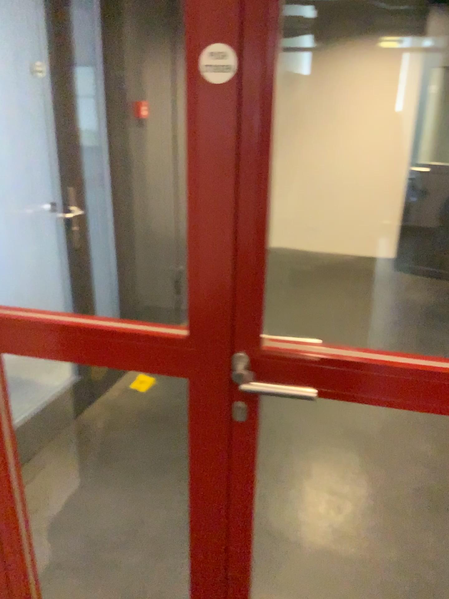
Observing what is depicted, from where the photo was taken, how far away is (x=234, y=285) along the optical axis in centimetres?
95

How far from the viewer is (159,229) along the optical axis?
2932 mm

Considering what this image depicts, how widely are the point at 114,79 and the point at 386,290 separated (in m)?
2.85

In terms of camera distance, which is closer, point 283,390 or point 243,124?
point 243,124

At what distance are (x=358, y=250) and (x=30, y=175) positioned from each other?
1.24 m

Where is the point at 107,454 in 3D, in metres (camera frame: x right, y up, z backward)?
(-0.54, -0.75, -2.34)

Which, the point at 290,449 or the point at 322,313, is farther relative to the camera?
the point at 322,313

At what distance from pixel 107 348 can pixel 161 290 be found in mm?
1994

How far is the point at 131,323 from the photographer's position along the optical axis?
1.07 m

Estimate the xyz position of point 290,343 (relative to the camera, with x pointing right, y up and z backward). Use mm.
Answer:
(131, -101, -996)

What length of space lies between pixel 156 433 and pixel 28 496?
2.22ft

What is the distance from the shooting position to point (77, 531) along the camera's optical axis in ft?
6.31

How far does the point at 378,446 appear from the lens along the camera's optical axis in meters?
2.44

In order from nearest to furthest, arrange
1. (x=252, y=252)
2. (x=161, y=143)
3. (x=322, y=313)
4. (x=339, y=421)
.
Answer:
(x=252, y=252) → (x=339, y=421) → (x=161, y=143) → (x=322, y=313)

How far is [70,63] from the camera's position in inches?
87.5

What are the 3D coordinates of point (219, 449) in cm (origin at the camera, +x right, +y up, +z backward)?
(-1, -34, -109)

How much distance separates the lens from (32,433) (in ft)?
6.22

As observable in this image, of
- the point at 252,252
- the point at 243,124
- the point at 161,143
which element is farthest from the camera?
the point at 161,143

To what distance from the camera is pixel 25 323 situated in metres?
1.09

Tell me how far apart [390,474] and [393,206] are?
1.20 meters

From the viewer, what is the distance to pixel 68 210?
226cm

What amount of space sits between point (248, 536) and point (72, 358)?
0.57 m

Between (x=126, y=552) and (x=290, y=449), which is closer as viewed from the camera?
(x=126, y=552)
